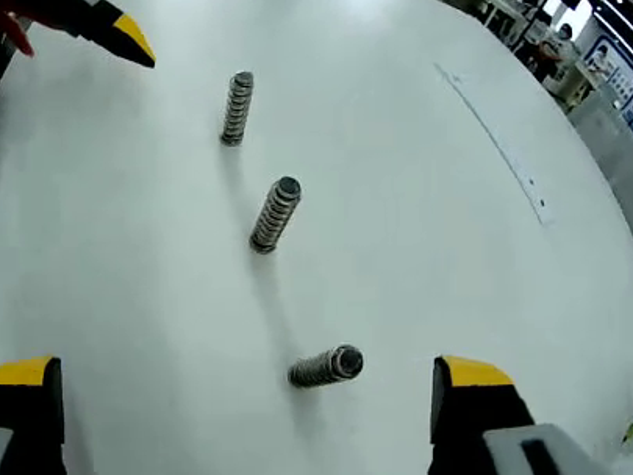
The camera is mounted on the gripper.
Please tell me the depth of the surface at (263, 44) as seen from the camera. About 31.0 centimetres
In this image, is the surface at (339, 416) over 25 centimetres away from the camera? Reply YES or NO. NO
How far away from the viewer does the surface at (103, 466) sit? About 10.9 centimetres
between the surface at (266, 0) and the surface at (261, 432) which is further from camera The surface at (266, 0)
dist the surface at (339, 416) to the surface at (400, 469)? About 5.9 centimetres
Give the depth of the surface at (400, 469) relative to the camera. About 16.2 centimetres
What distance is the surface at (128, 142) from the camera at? About 19.7 centimetres
